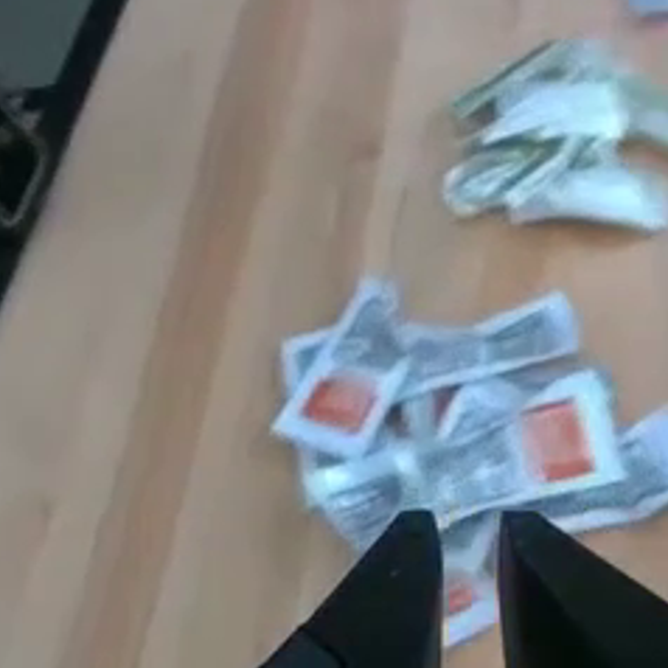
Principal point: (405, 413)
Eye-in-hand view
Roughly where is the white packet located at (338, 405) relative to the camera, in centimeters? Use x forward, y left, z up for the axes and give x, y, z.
[28.0, 1.9, -0.2]
